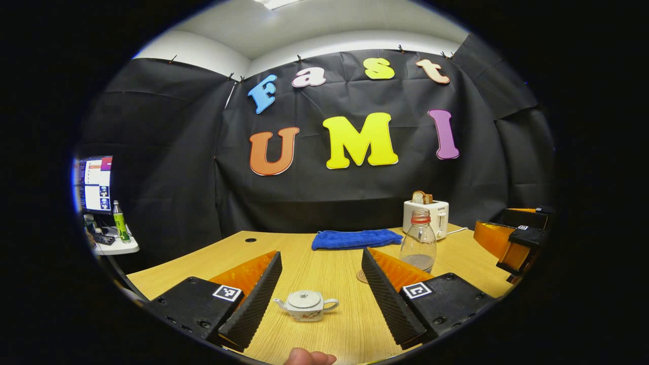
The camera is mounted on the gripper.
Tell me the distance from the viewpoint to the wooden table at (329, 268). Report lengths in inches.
15.5
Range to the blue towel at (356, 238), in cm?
56.3
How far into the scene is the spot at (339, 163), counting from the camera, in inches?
28.8
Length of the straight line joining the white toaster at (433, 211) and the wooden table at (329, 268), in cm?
37.4
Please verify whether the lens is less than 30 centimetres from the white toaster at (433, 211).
no
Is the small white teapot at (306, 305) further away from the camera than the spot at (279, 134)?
no
